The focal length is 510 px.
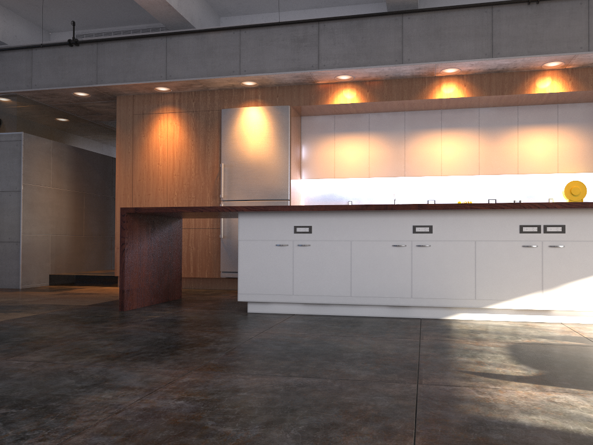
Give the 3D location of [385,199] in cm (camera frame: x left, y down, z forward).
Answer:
(-95, -49, 727)

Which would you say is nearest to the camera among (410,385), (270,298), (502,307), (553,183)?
(410,385)

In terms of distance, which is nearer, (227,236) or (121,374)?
(121,374)

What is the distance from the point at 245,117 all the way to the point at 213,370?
4829 mm

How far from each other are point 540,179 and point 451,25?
7.91 feet

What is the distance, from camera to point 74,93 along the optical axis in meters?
7.16

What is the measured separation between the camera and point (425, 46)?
234 inches

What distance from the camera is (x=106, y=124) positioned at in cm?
899

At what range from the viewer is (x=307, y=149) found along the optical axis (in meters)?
7.27

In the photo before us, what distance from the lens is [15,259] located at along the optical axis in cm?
701

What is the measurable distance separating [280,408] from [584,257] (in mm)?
3100

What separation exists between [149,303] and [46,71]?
13.0ft

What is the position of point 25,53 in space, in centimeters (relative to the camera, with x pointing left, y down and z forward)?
(403, -248, 704)

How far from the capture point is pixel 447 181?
710 cm

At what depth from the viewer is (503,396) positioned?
215 centimetres

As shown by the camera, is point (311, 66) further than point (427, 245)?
Yes

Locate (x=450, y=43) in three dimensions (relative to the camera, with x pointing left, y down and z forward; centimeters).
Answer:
(-151, -218, 588)

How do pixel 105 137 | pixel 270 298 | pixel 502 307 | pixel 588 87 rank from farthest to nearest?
pixel 105 137 → pixel 588 87 → pixel 270 298 → pixel 502 307

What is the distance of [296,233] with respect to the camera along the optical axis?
14.9 feet

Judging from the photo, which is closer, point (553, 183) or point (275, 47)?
point (275, 47)

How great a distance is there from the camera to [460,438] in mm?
1678

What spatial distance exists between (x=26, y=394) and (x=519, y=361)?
239 centimetres

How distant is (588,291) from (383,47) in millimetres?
3586
